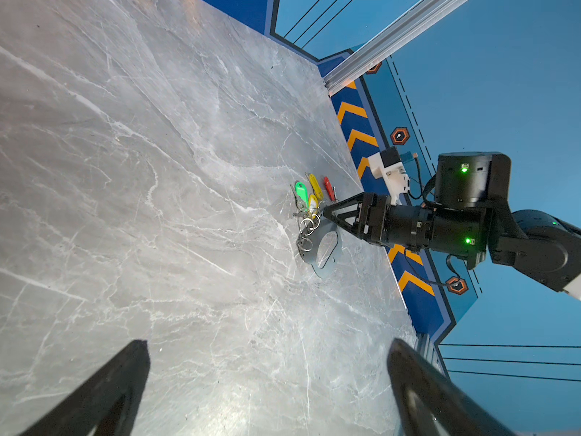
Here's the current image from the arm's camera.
1. Which one is more distant from the lens: the spot at pixel x=86, y=129 or the spot at pixel x=180, y=200?
The spot at pixel x=180, y=200
2. What distance is the spot at pixel x=272, y=257 from the camera at? [millimetres]
Around 313mm
3. What's the distance from my viewpoint to the spot at pixel x=322, y=250? [millimetres]
Around 412mm
4. distance the spot at pixel x=272, y=257 and the spot at pixel x=242, y=337
[millimetres]
Around 97mm
